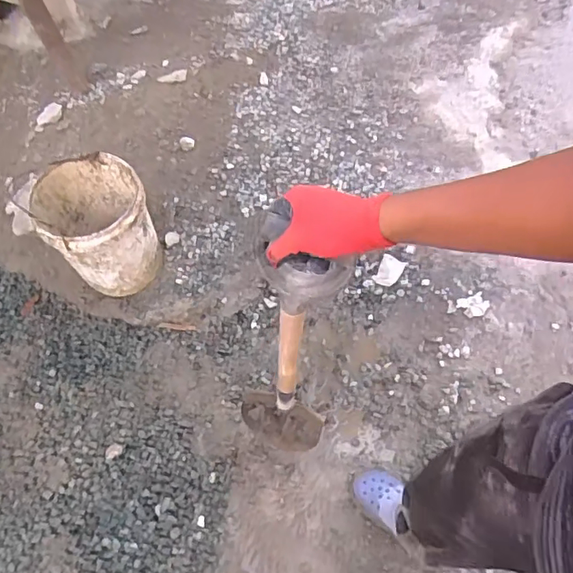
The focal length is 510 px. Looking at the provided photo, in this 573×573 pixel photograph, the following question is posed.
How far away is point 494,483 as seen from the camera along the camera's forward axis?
0.634 m

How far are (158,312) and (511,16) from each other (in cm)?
184.6

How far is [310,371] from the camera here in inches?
61.69

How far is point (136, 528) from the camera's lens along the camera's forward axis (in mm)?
1286

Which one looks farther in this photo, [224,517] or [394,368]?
[394,368]

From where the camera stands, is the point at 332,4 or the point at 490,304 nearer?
the point at 490,304

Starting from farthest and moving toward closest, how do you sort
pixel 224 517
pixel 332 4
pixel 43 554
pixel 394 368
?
pixel 332 4 > pixel 394 368 > pixel 224 517 > pixel 43 554

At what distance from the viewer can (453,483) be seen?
710 mm

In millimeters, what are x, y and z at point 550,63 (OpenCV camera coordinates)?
(1031, -871, 1986)

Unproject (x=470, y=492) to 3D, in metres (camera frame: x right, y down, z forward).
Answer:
(0.246, 0.276, 0.680)

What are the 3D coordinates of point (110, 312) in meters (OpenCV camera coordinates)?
(-0.560, 0.084, 1.623)

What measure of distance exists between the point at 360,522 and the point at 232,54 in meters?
1.773

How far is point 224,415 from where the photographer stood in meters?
1.512

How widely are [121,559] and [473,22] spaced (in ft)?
7.423

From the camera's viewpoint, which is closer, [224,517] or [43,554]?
[43,554]

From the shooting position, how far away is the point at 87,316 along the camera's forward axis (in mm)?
1630

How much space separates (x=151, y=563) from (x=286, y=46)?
1.888 metres

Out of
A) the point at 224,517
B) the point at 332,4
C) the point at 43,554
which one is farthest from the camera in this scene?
the point at 332,4

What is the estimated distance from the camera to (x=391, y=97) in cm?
196.9

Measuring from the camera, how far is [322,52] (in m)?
2.070

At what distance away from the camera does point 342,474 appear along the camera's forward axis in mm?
1395

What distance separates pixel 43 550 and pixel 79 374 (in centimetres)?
45.5

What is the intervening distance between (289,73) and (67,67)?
83.6cm
